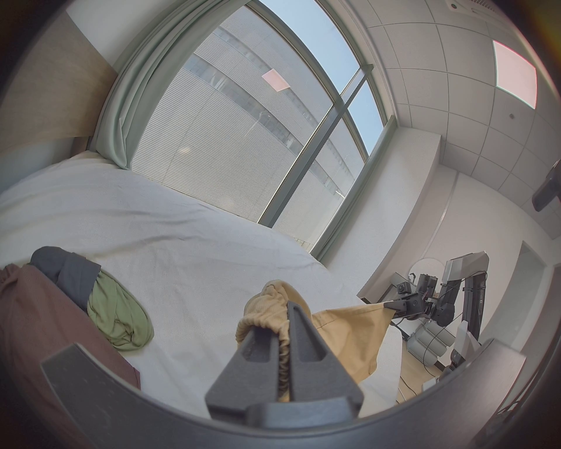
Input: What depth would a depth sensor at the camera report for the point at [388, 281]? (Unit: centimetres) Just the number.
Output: 197.9
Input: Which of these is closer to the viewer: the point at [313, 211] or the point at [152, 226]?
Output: point at [152, 226]
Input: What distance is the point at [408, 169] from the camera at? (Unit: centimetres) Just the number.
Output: 170.2
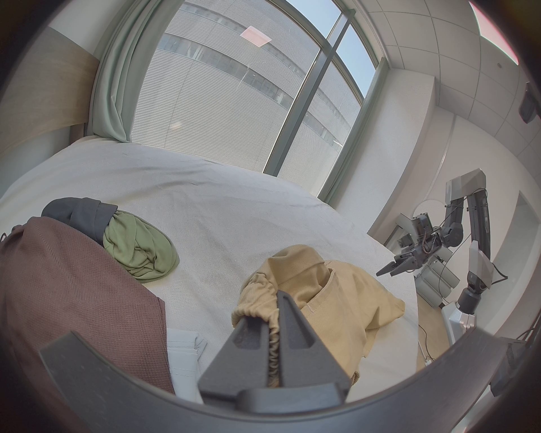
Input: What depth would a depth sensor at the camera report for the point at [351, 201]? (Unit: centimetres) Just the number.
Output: 191.7
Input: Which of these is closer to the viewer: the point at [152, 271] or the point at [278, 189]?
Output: point at [152, 271]
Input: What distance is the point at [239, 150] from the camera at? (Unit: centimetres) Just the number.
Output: 127.6
